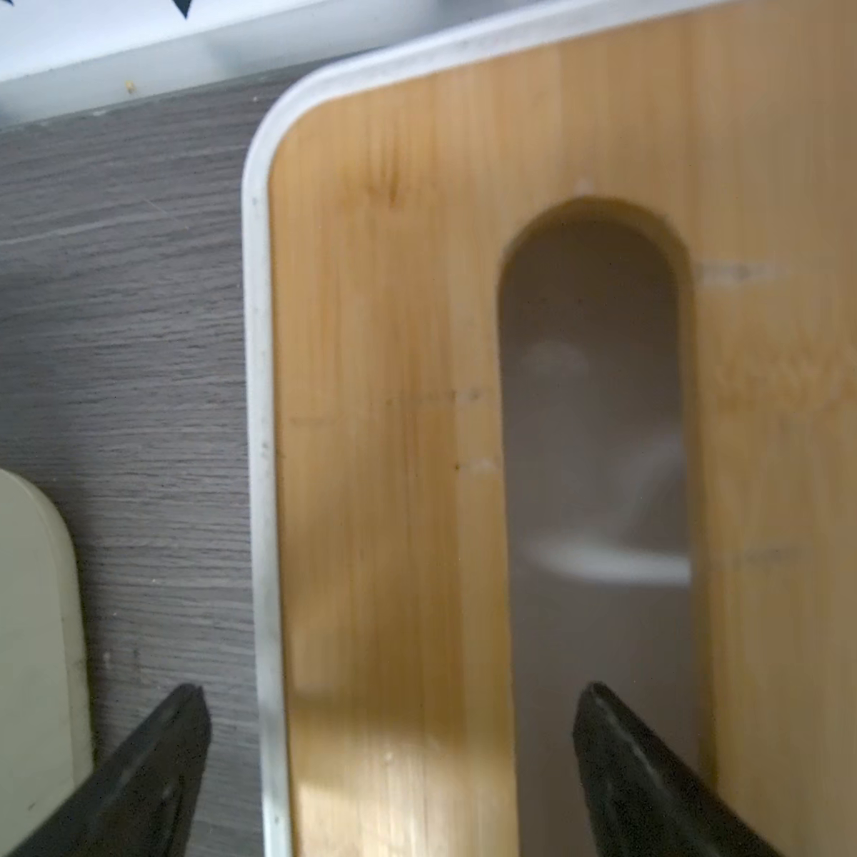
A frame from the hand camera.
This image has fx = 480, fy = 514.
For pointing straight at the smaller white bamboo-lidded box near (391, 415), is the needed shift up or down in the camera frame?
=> Up
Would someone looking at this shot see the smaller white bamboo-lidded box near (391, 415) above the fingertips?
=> Yes
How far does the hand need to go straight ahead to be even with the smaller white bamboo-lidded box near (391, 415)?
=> 12 millimetres
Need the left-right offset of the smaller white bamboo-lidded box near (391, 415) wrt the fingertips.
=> Left 2 millimetres
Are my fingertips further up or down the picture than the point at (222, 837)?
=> Up
